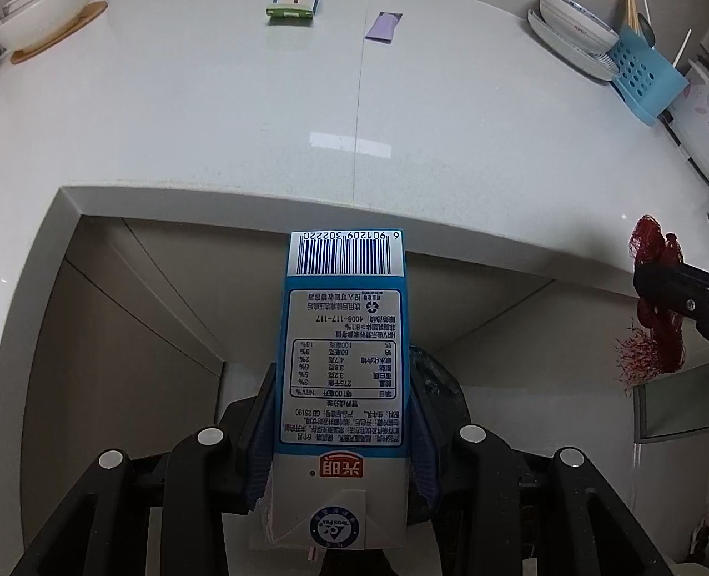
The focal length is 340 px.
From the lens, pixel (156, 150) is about 186 mm away.
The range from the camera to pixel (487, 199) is 210 mm.
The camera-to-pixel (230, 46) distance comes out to 244 mm.
